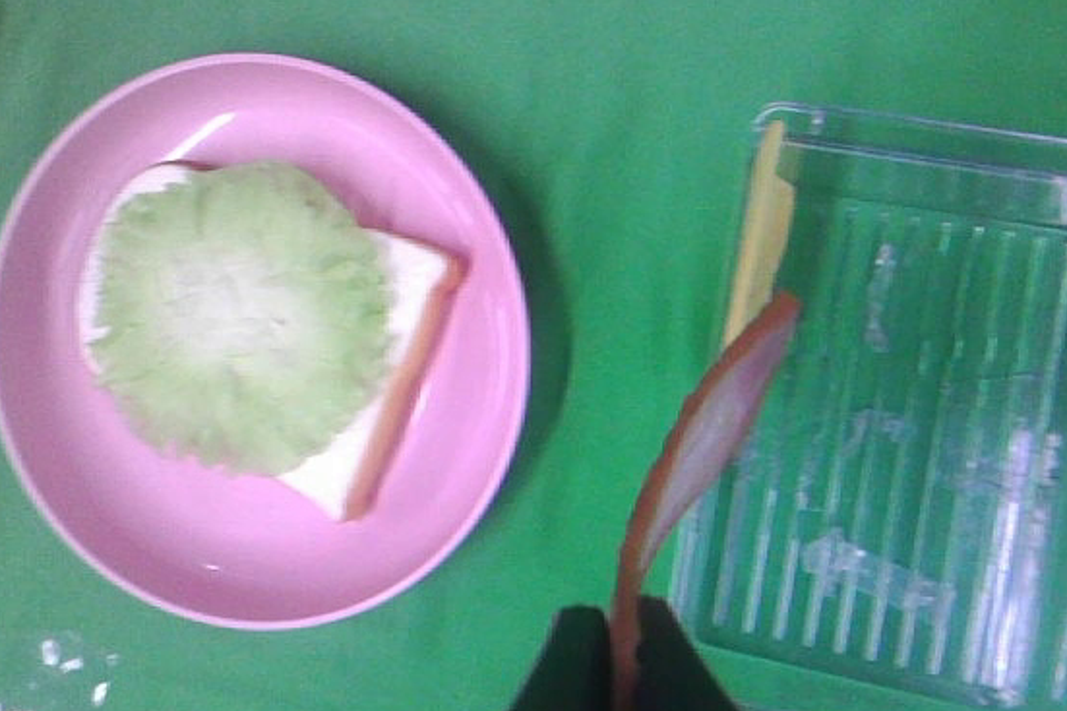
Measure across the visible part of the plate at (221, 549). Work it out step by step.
True span ≈ 20.9 cm
Opposite edges: (255, 55), (255, 628)
Span in pixels = 628 − 55 = 573 px
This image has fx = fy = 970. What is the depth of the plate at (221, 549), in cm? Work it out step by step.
Depth = focal length × true span / span in pixels = 970 × 20.9 / 573 = 35.4 cm
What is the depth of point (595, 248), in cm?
37.2
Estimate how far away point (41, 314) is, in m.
0.382
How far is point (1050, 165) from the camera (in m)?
0.349
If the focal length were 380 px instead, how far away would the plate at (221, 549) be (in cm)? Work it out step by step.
Depth = focal length × true span / span in pixels = 380 × 20.9 / 573 = 13.9 cm
